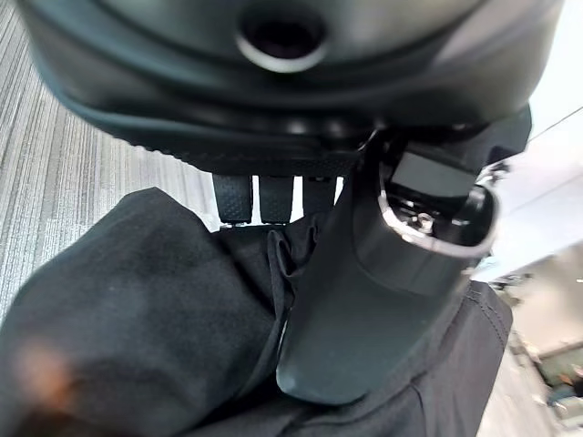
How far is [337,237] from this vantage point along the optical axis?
6.2 centimetres

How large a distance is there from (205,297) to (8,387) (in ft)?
0.200

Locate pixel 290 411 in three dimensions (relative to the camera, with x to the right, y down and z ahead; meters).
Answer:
(-0.005, 0.063, 0.095)

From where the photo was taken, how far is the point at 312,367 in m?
0.078

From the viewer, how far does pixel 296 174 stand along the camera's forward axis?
3.52 inches

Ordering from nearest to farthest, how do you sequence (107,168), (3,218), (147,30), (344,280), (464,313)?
1. (147,30)
2. (344,280)
3. (464,313)
4. (3,218)
5. (107,168)

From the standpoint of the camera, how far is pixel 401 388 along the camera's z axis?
0.108 m

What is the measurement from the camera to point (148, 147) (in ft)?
0.225

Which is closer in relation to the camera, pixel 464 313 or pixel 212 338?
pixel 212 338

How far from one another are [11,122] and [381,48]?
945 mm

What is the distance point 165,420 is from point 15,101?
953 mm

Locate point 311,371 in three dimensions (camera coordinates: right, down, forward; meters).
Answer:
(0.002, 0.041, 0.079)

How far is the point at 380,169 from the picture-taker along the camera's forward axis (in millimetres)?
55

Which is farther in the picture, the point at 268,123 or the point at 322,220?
the point at 322,220

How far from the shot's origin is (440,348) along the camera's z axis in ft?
0.432

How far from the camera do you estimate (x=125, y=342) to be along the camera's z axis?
0.090 m

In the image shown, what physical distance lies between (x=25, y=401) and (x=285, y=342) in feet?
0.260

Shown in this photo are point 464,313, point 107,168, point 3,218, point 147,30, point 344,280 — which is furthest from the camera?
point 107,168

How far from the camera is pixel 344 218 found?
0.060 meters

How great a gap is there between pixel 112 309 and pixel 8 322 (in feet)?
0.118

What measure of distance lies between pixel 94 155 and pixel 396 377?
2.991 ft

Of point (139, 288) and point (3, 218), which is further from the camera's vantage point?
point (3, 218)

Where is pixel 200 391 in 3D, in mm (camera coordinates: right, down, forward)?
(-34, 53, 90)
